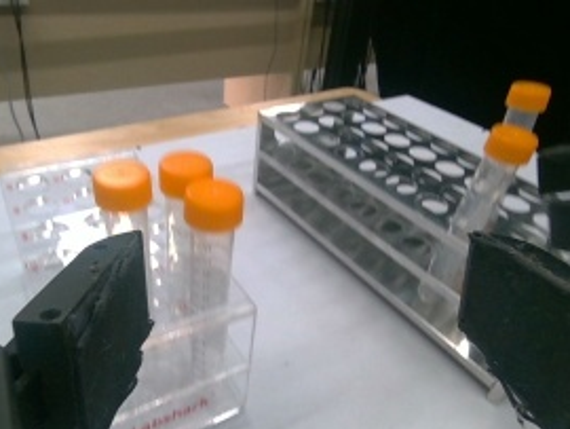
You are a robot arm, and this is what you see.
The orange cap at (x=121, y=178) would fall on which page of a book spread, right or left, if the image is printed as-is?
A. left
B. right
A
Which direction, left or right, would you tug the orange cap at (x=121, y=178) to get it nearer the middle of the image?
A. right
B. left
A
